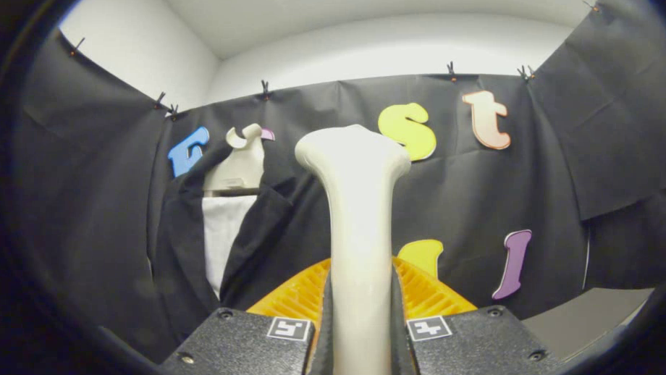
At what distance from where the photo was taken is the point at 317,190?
1.066 ft

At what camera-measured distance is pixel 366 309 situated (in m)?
0.096

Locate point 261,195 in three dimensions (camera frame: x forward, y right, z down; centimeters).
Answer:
(31.1, -9.8, 1.3)

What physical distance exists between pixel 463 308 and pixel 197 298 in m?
0.355

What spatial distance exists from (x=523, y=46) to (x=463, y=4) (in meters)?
0.725

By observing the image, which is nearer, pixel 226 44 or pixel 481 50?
pixel 481 50

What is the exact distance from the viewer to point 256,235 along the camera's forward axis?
29.2 cm

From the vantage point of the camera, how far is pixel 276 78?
60.02 inches

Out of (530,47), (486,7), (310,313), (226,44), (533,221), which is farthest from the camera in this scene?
(226,44)

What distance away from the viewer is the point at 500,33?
0.986m

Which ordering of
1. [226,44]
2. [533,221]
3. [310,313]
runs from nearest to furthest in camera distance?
[310,313]
[533,221]
[226,44]

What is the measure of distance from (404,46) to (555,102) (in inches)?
42.87

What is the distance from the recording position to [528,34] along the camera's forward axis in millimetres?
894

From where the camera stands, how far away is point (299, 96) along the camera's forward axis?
914 mm

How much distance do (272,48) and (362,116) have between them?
5.199ft

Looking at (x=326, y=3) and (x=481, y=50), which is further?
(x=326, y=3)

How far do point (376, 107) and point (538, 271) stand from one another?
97.3 centimetres

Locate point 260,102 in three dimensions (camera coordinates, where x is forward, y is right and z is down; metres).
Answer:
(0.959, -0.343, -0.428)

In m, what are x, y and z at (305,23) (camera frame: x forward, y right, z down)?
(1.556, -0.317, -1.631)

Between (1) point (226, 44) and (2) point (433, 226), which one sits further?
(1) point (226, 44)

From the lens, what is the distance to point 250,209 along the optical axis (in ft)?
1.003

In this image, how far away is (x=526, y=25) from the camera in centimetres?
90.8

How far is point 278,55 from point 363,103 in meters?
1.343
